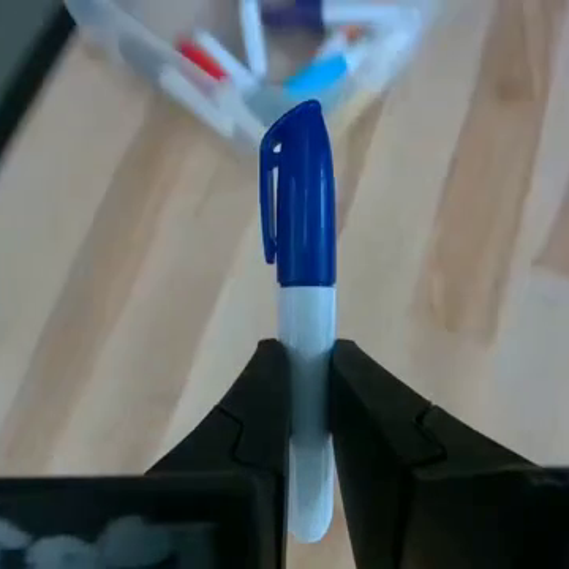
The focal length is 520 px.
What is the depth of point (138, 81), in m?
0.294
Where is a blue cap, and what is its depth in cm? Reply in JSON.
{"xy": [299, 242], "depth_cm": 10.3}
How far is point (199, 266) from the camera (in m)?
0.260
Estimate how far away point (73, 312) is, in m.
0.253
